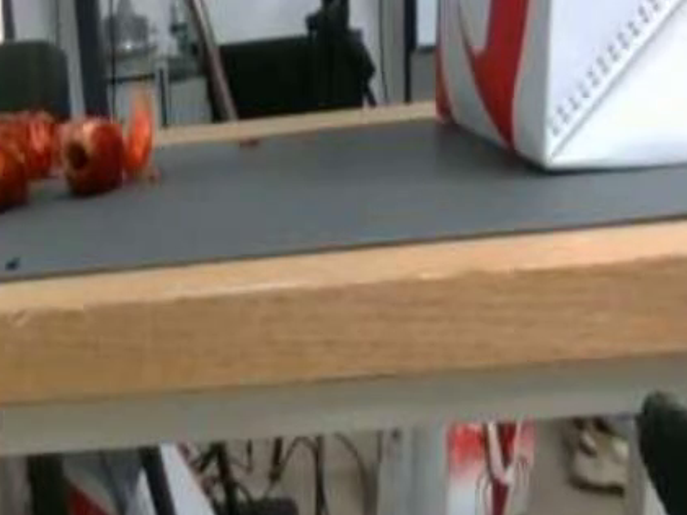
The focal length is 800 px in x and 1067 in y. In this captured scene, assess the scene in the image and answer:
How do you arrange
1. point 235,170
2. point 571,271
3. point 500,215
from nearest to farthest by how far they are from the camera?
point 571,271 < point 500,215 < point 235,170

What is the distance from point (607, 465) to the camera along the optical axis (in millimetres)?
1910

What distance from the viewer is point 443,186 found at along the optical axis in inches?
12.73

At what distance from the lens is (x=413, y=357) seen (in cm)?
21.7

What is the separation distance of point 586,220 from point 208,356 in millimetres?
118

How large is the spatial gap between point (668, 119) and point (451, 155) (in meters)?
0.105

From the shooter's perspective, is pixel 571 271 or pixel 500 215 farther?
pixel 500 215

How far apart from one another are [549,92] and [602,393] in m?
0.120

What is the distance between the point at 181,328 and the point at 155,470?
908 mm

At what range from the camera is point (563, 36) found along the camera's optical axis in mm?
316

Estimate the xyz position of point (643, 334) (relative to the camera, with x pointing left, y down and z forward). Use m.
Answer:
(-0.077, 0.016, 0.216)

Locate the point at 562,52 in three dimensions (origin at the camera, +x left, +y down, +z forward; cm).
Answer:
(-8.1, -5.7, 31.7)

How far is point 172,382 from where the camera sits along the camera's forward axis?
21.7 centimetres

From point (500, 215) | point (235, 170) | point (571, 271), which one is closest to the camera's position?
point (571, 271)

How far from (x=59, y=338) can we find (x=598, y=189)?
0.610 ft

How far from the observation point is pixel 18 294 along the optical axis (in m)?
0.231

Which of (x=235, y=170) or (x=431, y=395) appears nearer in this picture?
(x=431, y=395)

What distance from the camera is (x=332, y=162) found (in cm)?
43.3

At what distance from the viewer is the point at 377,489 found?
6.029ft

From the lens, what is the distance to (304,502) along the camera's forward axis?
173.7 cm

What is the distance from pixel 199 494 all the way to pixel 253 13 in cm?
177.8

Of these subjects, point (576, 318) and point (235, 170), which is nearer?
point (576, 318)

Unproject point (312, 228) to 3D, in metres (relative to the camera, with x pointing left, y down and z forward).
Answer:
(0.011, -0.007, 0.272)
